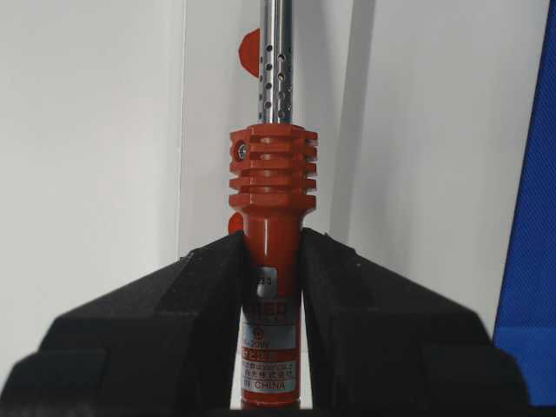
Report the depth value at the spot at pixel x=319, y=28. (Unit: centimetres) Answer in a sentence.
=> The camera sees the spot at pixel x=319, y=28 at a depth of 20.1 cm.
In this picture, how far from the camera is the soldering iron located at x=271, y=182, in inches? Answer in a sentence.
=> The estimated depth of the soldering iron located at x=271, y=182 from the camera is 5.7 in.
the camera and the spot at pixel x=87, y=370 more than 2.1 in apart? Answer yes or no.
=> Yes
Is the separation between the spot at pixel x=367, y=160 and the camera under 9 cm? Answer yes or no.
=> No
